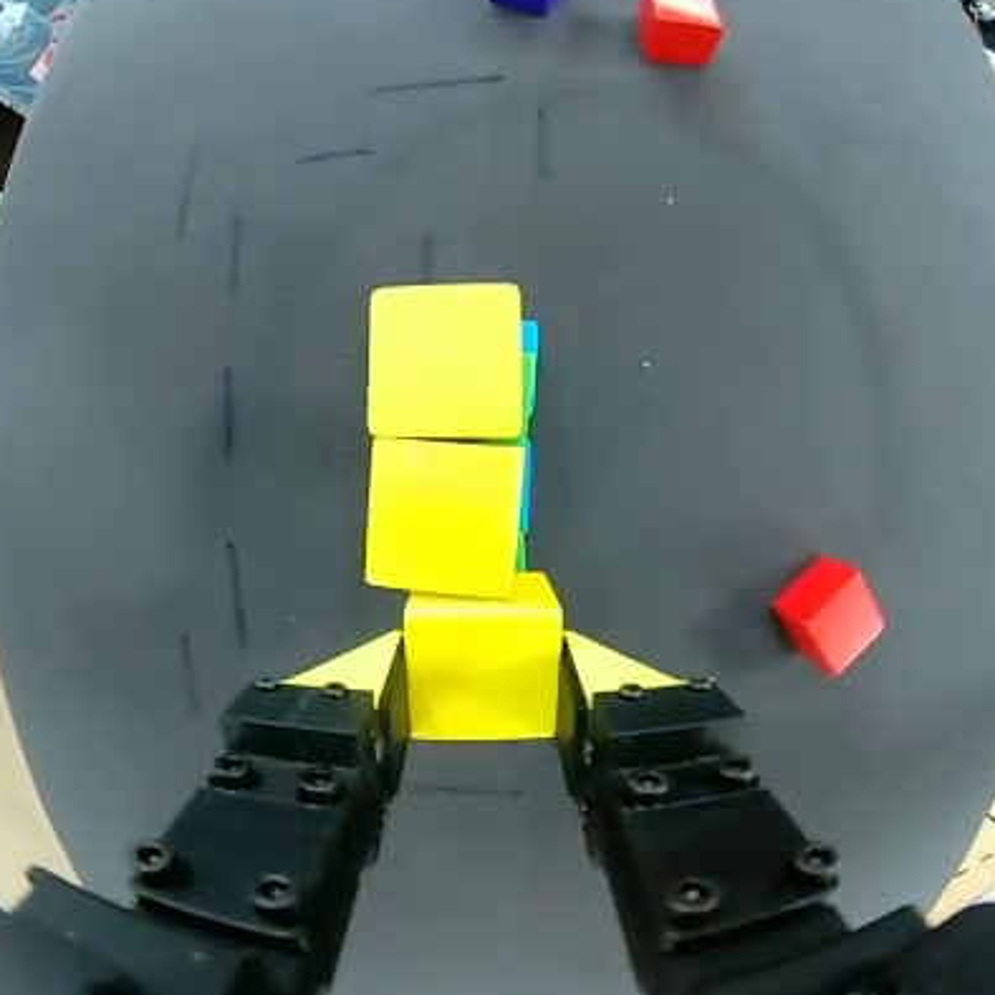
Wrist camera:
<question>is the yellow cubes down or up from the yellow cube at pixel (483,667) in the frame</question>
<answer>Up.</answer>
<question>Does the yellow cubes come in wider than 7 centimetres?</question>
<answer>No.</answer>
